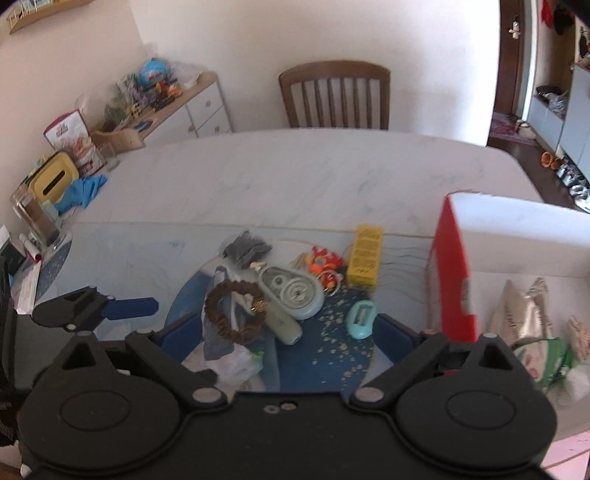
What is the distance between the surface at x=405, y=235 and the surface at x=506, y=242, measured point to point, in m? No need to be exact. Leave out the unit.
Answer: 0.13
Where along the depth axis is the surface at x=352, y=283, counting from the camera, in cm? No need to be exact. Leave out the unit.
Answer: 28
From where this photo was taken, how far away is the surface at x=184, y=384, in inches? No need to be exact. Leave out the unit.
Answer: 2
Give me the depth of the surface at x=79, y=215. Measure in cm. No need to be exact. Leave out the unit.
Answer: 54
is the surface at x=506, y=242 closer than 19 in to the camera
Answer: yes
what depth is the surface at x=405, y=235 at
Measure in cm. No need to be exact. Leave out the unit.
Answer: 33
